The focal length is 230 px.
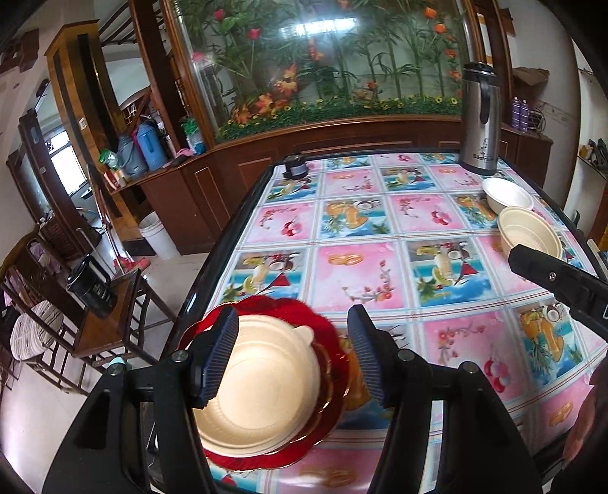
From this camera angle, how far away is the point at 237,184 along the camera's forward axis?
153.0 centimetres

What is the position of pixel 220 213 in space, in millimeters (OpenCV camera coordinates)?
(-512, -258, 1627)

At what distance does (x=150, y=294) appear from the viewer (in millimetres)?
1027

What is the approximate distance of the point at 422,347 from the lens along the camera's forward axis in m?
0.223

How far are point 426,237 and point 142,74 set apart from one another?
4.058 m

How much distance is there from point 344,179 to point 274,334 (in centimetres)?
45.3

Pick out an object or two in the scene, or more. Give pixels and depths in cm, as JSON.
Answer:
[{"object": "amber plate", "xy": [329, 383], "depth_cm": 18.8}, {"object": "red scalloped plate", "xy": [273, 304], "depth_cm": 27.3}]

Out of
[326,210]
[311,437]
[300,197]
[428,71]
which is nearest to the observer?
[311,437]

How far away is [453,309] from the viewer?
0.245 m

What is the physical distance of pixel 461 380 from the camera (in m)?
0.055

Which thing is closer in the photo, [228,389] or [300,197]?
[228,389]

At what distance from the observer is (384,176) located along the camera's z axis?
0.541 metres

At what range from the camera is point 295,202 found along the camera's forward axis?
530 mm

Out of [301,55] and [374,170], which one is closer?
[374,170]

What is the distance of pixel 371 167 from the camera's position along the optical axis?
585mm

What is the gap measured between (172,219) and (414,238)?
5.540 ft

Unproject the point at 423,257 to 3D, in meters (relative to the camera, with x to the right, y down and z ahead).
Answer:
(0.205, 0.012, 0.324)

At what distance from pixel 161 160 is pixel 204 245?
73.0 centimetres
